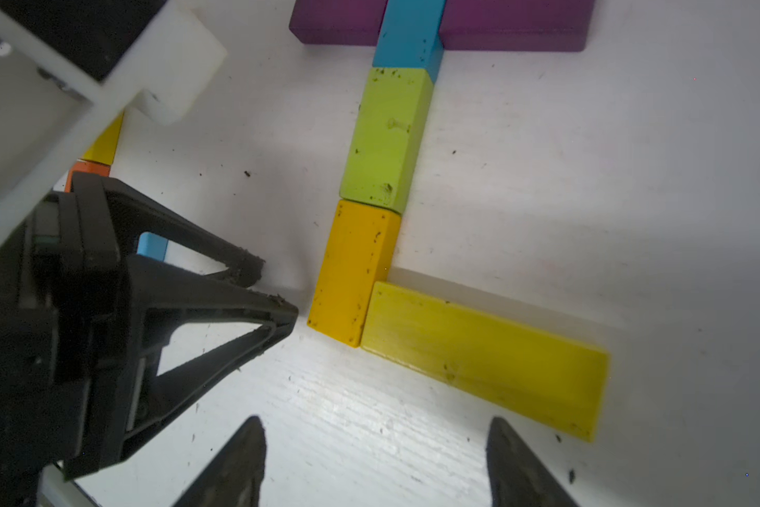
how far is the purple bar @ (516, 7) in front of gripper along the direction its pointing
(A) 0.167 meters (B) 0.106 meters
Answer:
B
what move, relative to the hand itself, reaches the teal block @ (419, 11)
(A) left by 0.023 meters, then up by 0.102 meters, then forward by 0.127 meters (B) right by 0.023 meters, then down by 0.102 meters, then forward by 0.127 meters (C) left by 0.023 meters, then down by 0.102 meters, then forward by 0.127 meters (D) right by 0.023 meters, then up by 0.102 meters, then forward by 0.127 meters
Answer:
D
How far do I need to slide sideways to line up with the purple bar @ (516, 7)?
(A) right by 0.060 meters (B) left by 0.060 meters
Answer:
A
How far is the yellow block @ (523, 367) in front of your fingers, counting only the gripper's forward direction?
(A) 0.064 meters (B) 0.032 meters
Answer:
B
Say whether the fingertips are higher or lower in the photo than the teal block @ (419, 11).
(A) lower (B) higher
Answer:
A
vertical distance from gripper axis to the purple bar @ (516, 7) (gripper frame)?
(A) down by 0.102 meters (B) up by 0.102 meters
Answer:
B
